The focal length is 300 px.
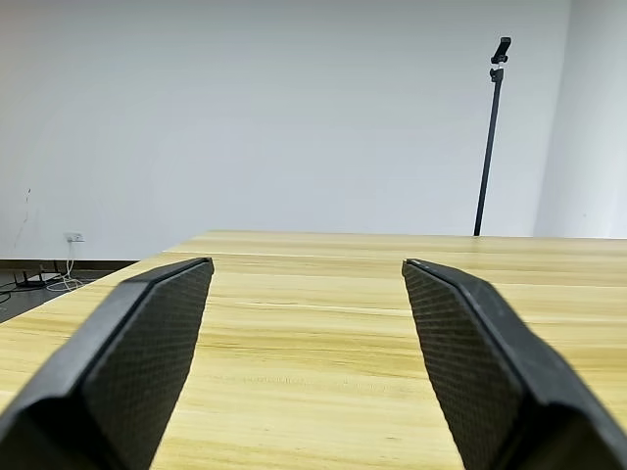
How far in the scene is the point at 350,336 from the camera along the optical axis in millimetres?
358

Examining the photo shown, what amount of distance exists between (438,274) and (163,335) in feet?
0.23

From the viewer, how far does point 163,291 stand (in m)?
0.07

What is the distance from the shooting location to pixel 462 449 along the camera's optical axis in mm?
66

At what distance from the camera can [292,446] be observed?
219 mm

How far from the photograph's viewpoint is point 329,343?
0.34 metres

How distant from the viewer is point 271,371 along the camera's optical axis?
301 mm

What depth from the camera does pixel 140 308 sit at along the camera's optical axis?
6.2cm

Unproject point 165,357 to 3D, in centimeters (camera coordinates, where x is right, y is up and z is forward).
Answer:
(-3.6, -2.5, 7.1)

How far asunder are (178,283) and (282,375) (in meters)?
0.25

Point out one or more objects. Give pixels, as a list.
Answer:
- pale wall [295, 98]

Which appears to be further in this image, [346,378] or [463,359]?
[346,378]

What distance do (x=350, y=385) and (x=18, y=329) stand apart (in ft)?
1.35

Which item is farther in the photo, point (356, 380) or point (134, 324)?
point (356, 380)

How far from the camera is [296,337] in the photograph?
13.99 inches

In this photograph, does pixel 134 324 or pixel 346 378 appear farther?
pixel 346 378

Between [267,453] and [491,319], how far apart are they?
0.21m

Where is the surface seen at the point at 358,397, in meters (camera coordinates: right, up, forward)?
(0.039, -0.132, 0.269)
